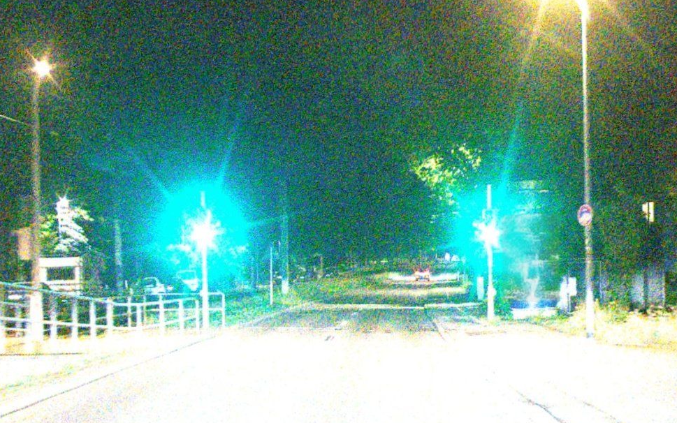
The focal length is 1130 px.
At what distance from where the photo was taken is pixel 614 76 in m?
56.1

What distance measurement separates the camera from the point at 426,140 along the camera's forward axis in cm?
5301

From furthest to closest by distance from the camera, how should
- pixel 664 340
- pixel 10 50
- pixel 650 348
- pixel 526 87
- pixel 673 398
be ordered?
pixel 526 87
pixel 10 50
pixel 664 340
pixel 650 348
pixel 673 398

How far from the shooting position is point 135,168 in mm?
64914

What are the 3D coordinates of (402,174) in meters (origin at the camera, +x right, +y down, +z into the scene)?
(3.17, -1.74, 55.19)

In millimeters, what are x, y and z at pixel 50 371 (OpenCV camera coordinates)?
(-4079, 2172, 16084)

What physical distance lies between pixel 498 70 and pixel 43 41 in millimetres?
21202

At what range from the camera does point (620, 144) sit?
56.9 m

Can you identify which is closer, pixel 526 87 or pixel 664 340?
pixel 664 340

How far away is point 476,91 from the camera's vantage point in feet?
172

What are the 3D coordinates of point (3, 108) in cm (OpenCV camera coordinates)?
(-1250, -364, 4293)

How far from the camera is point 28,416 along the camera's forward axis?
12362 millimetres

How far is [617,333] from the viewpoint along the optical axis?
23178 mm

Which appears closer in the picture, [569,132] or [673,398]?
[673,398]

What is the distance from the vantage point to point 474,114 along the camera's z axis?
50.9 meters

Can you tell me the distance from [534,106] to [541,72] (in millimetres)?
1665

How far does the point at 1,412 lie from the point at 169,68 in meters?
56.1

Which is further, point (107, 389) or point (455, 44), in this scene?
point (455, 44)

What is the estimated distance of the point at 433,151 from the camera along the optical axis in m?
52.1

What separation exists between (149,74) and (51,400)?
54.3 metres

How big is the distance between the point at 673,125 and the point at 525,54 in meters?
13.1

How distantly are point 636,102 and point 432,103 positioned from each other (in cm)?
1005

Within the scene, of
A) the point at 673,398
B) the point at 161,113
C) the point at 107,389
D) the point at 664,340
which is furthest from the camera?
the point at 161,113
